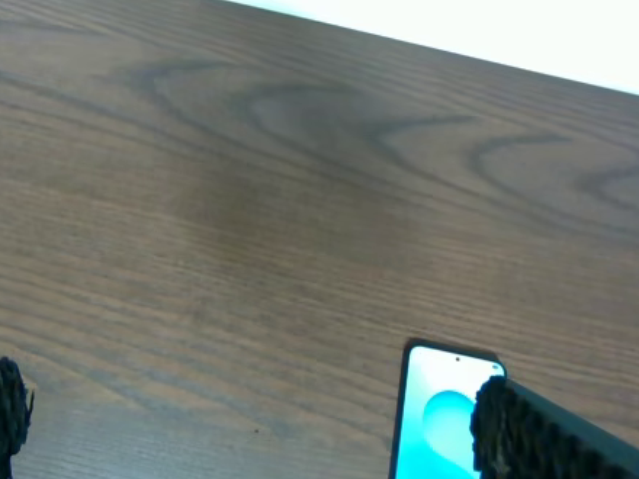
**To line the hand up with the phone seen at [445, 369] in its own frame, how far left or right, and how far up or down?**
In the gripper frame, pointing the fingers straight at the phone seen at [445, 369] calls for a shift of 14.2 cm to the right and 16.3 cm down.

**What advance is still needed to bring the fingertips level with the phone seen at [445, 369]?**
Counting only the direction the gripper points, the phone seen at [445, 369] is ahead of the jaw tips by 19.4 cm.

